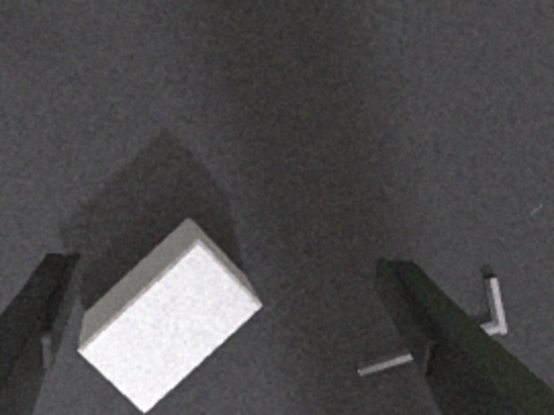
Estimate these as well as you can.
range to the hex key located at (x=491, y=328): 0.287 meters
viewer distance to the surface at (x=244, y=90): 0.241 meters
estimated depth of the surface at (x=326, y=33): 0.245 meters
